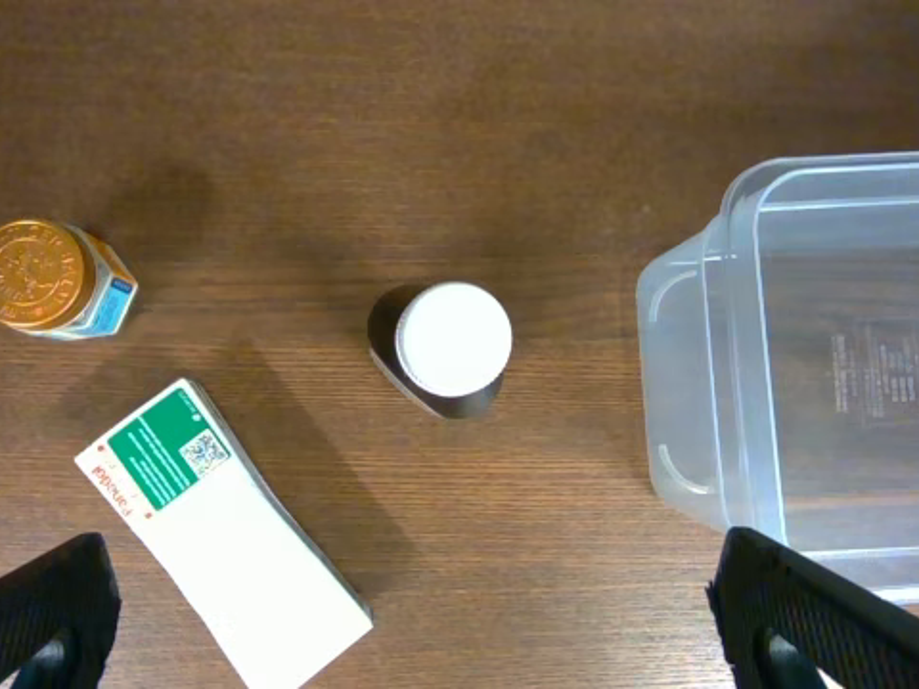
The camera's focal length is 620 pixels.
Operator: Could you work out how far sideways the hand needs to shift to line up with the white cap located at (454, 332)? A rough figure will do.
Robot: right by 1 cm
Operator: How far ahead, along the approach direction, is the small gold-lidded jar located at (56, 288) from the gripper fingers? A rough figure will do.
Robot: about 13 cm
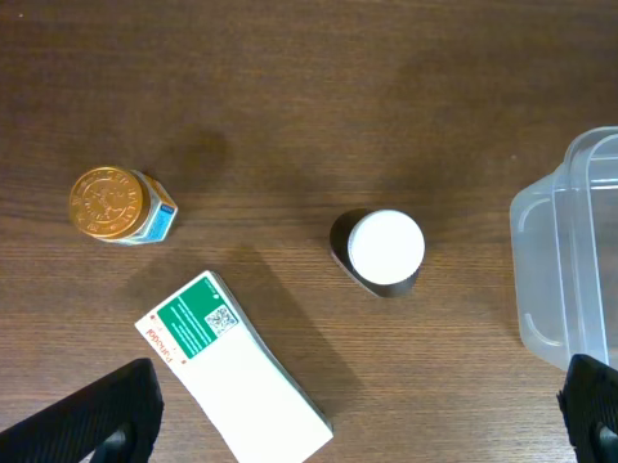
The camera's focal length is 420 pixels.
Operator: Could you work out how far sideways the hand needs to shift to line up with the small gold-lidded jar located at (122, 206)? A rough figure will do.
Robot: left by 13 cm
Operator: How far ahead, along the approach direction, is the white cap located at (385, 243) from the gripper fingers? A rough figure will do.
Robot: about 7 cm
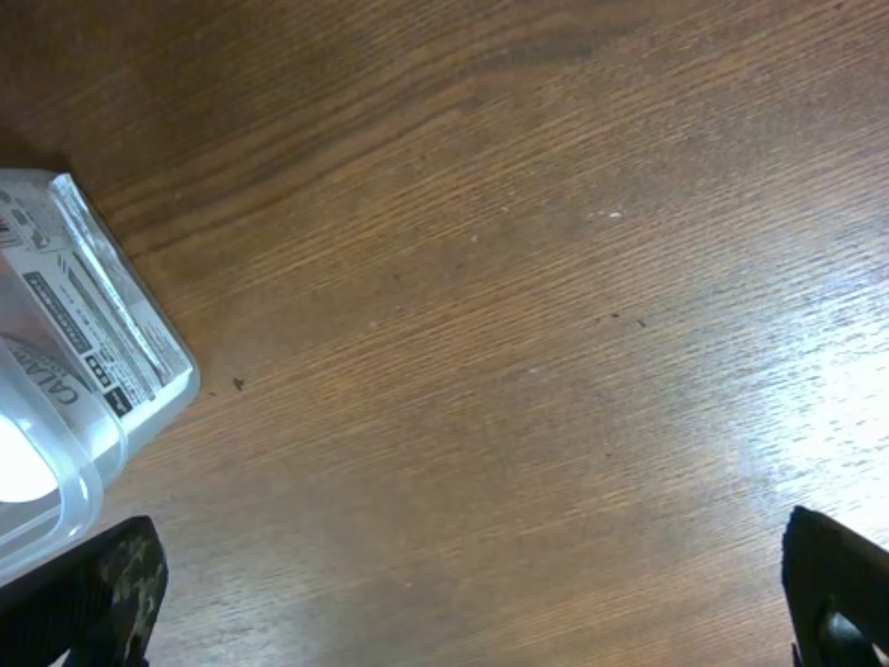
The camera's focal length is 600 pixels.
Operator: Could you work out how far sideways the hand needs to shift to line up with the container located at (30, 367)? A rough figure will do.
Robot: left by 13 cm
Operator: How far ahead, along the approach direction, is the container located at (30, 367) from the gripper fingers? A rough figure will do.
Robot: about 8 cm
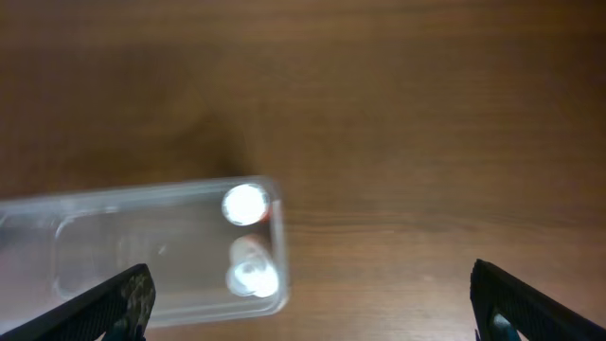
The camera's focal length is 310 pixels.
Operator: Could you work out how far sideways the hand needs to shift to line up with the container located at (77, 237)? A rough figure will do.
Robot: left by 29 cm
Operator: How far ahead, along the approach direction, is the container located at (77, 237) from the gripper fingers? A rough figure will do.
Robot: about 25 cm
